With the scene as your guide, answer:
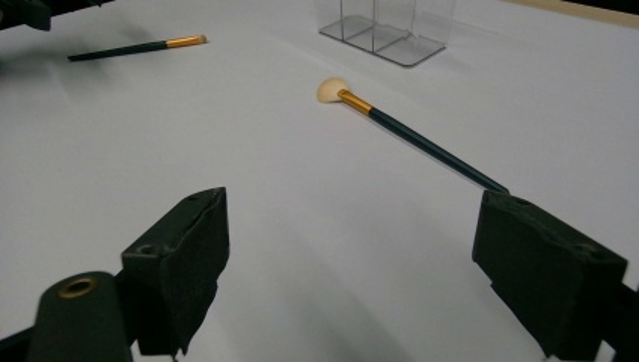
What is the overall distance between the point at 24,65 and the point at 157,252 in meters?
0.456

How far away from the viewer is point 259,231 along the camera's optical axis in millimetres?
182

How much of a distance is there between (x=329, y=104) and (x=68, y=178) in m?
0.197

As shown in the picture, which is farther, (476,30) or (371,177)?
(476,30)

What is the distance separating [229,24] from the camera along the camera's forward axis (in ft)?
1.306

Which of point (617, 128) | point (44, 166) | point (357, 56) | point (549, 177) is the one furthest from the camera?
point (357, 56)

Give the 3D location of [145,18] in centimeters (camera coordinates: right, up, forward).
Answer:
(-23.5, 22.0, 44.1)

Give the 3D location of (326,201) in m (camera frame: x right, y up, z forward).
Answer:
(0.004, -0.012, 0.192)

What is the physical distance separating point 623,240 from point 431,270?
93 millimetres

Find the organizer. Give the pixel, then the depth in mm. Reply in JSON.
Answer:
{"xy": [388, 26], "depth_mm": 277}

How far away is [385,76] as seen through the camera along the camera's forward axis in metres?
0.281

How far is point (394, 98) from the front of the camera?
256mm

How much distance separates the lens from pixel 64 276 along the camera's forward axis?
0.175m

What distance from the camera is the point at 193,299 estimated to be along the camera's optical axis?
0.238ft

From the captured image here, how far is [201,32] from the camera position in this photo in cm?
39.2

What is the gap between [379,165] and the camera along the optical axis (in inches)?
8.17

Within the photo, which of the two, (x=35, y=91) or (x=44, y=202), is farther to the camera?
(x=35, y=91)

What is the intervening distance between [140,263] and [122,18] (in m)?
0.511
